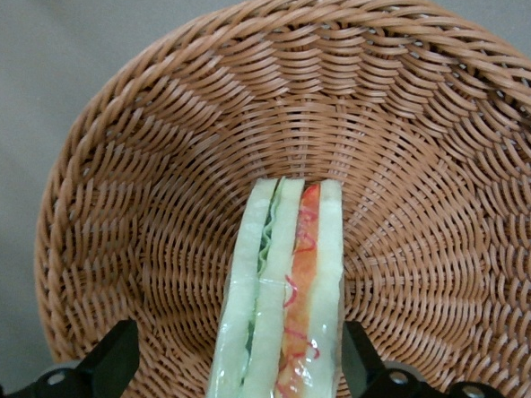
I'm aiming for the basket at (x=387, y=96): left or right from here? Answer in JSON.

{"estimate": "right"}

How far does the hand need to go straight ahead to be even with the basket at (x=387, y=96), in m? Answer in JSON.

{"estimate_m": 0.040}

